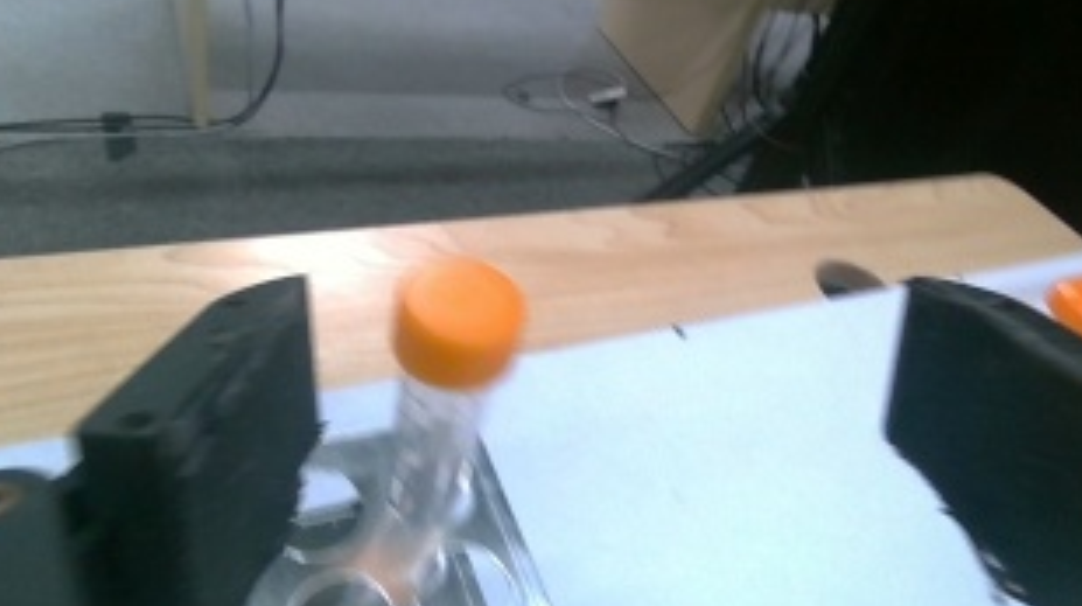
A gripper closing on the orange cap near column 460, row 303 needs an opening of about two centimetres.
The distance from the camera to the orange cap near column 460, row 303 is twelve centimetres.
